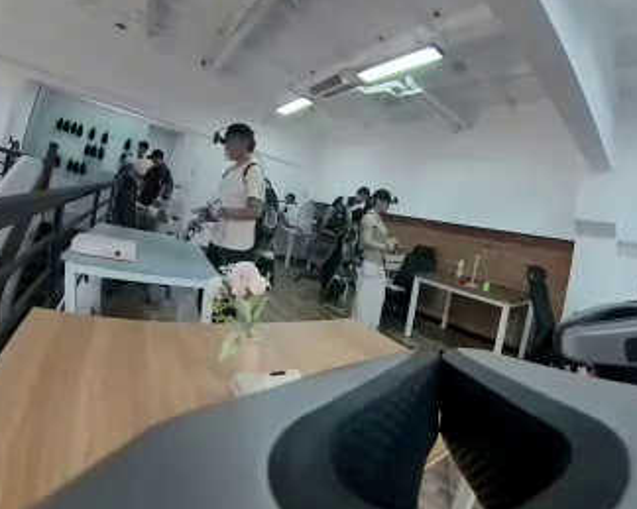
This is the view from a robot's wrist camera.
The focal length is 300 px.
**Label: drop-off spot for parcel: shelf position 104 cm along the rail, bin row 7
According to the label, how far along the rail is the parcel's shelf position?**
104 cm

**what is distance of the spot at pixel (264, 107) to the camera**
5.93 m

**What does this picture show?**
A wide-angle view over a gripper shows an indoor workspace with tables, a vase of pink flowers, and several people standing, some wearing headgear and backpacks.

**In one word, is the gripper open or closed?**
Closed

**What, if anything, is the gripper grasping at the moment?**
Nothing

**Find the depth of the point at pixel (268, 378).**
0.69 m

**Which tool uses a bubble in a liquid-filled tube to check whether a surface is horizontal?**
A spirit level

